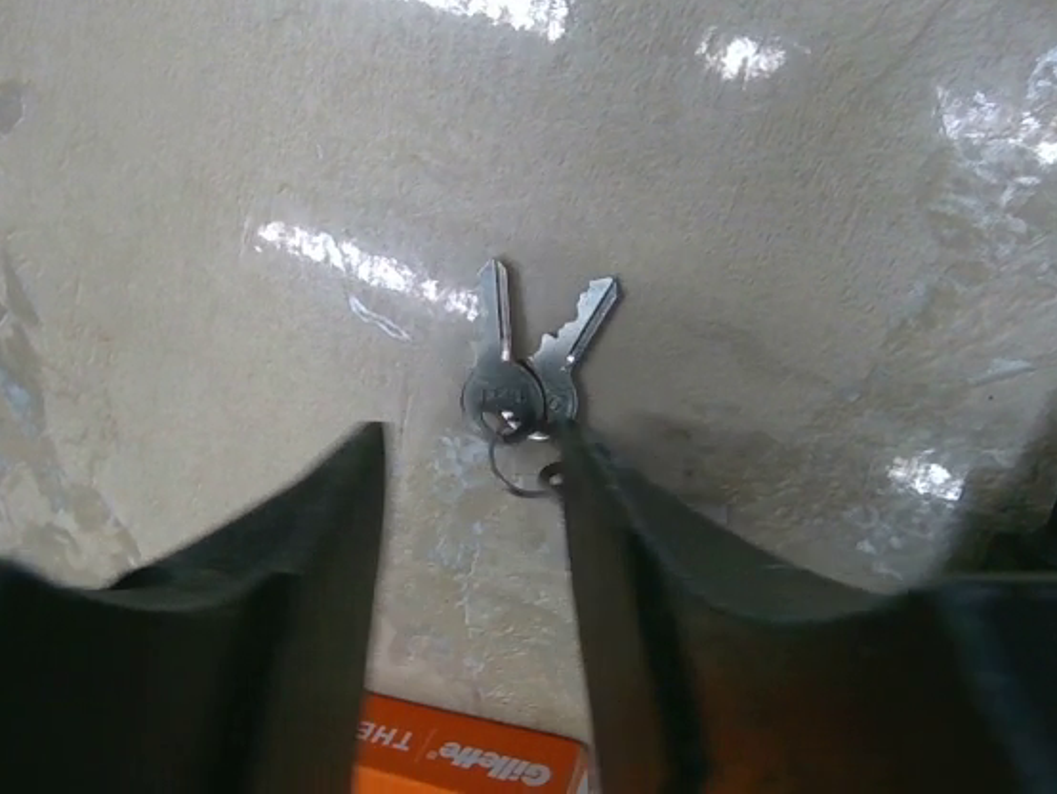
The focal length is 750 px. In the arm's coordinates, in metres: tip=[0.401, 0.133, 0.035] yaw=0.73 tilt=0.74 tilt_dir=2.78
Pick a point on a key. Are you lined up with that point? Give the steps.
Key: pixel (561, 350)
Spot straight below the gripper: (511, 407)
Gap right in the image ≈ 0.011 m
Gap up in the image ≈ 0.014 m
Image right, in the arm's axes = (cos(yaw), sin(yaw)) = (cos(0.73), sin(0.73)) = (0.745, 0.667)
Image up, in the arm's axes = (-sin(yaw), cos(yaw)) = (-0.667, 0.745)
Move = gap right · image right + gap up · image up = 0.011 · (0.745, 0.667) + 0.014 · (-0.667, 0.745) = (-0.001, 0.018) m
New position = tip + move = (0.401, 0.133) + (-0.001, 0.018) = (0.400, 0.151) m
Distance to move = √((-0.001)² + 0.018²) = 0.018 m
Lined up (within 0.02 m)? 0.018 < 0.02, so yes
